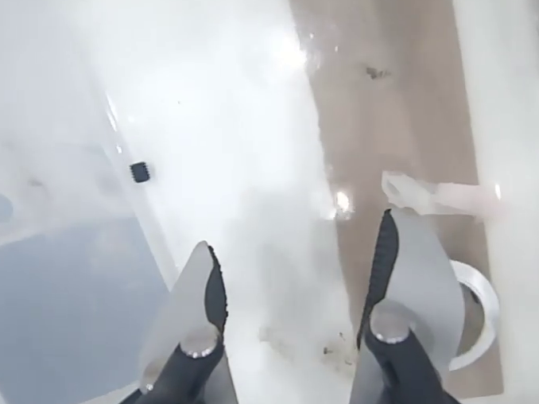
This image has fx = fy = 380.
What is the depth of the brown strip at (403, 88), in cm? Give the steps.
Physical size ≈ 5.6 cm
Endpoints: (317, 106), (462, 76)
Size in the image = √((462 - 317)² + (106 - 76)²) = 148 px
Depth = focal length · physical size / size in the image = 380 · 5.6 / 148 = 14.4 cm
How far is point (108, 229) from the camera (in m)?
0.18
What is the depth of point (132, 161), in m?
0.17
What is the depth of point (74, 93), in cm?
16.4
